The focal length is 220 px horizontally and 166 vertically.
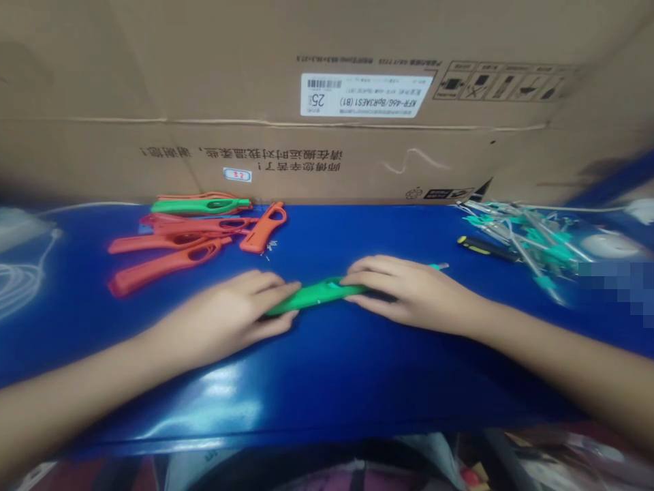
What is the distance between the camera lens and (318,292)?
0.25 metres

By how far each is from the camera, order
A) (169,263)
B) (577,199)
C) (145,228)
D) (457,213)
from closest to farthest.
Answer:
1. (169,263)
2. (145,228)
3. (457,213)
4. (577,199)

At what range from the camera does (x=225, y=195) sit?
364 mm

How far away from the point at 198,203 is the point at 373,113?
29.8 cm

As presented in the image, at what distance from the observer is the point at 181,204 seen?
32.7 cm

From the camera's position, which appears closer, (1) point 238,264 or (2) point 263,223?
(1) point 238,264

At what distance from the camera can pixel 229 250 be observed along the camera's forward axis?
30.4 cm

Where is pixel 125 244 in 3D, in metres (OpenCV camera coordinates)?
(-0.284, -0.001, 0.279)

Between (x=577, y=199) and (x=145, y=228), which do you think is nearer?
(x=145, y=228)

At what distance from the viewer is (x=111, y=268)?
267mm

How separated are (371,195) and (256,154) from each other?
219mm

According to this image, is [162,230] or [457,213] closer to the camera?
[162,230]

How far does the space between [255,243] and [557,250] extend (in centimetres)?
44.7

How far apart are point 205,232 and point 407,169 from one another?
0.35m

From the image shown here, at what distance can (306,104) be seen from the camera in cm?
25.6

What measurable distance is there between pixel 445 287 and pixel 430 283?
15 mm

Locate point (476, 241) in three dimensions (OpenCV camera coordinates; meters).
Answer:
(0.228, -0.007, 0.366)

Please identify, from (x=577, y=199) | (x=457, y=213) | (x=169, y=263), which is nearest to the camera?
(x=169, y=263)

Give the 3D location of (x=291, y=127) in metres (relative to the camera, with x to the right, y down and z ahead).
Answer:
(-0.047, -0.202, 0.280)

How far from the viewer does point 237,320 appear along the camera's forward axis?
6.78 inches

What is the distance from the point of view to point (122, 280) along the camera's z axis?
0.24 meters

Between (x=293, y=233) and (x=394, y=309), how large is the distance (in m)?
0.20

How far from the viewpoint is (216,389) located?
0.649 feet
